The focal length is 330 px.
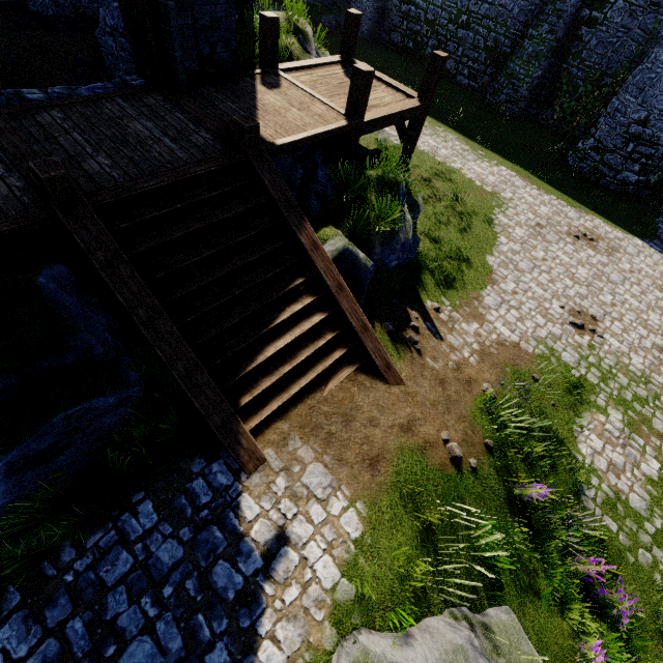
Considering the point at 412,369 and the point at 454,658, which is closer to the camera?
the point at 454,658

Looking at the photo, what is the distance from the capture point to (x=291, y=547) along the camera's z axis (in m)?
4.51

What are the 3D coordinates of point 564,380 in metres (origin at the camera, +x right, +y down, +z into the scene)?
(6.62, 1.40, 9.43)

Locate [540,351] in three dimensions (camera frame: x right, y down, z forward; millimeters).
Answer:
(6292, 609, 9992)

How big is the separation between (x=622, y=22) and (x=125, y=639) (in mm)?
29958

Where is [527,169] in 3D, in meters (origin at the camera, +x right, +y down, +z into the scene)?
(10.16, -8.39, 17.16)

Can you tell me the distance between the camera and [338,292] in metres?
6.25

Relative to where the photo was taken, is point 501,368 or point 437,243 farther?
point 437,243

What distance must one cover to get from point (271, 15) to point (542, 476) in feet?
40.8

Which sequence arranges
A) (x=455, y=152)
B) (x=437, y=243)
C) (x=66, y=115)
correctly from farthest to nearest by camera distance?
(x=455, y=152) → (x=437, y=243) → (x=66, y=115)

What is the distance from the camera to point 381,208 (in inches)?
297

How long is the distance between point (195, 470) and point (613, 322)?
1356 cm

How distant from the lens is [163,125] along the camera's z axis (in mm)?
6066

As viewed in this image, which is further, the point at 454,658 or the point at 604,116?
the point at 604,116

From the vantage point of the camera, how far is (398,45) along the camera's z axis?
84.0ft

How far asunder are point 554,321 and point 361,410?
854 cm

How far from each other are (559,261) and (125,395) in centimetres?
1475

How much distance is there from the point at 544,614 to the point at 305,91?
472 inches

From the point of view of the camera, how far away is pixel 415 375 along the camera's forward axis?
7074 millimetres

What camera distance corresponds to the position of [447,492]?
5836mm

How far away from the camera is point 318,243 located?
6215mm

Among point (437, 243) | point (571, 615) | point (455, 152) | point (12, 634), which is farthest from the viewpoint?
point (455, 152)

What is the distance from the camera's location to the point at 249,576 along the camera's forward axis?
4.23 m
